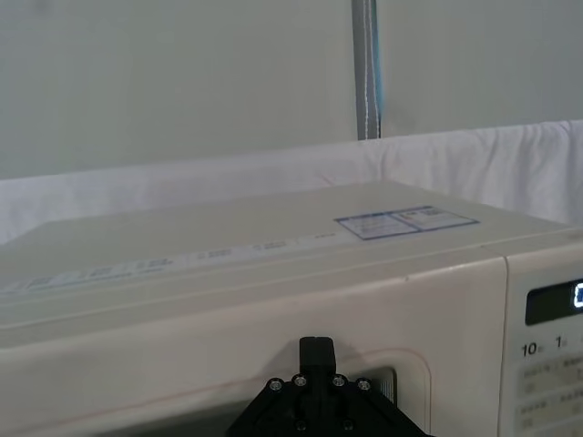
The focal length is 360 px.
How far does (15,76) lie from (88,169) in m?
0.190

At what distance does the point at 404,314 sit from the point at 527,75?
877mm

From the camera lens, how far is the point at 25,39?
2.010ft

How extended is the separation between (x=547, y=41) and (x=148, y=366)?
1.020 m

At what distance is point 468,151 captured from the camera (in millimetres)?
572

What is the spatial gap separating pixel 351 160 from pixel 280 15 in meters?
0.361

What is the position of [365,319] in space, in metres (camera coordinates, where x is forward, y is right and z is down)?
(0.180, 0.036, 0.050)

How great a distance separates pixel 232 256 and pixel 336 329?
9.2cm

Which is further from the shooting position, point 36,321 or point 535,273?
point 535,273

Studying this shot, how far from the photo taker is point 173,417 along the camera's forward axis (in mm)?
167

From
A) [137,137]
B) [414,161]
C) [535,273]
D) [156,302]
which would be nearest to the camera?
[156,302]

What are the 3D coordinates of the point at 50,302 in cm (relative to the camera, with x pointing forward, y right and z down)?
(18.8, -12.8, 4.4)

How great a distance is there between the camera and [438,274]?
7.40 inches

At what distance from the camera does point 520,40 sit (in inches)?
31.24

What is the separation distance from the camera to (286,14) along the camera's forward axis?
2.254ft

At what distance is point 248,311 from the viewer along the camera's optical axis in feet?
0.549

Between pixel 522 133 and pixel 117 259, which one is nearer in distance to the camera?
pixel 117 259

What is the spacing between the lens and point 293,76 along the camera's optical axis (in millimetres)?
711

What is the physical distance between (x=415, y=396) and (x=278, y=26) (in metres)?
0.684

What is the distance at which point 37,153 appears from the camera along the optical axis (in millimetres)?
650

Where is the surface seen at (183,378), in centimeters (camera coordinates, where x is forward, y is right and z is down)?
(16.3, -5.0, 7.2)

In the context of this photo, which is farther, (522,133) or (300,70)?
(300,70)

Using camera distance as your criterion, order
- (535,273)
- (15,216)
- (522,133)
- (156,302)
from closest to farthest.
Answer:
(156,302) < (535,273) < (15,216) < (522,133)
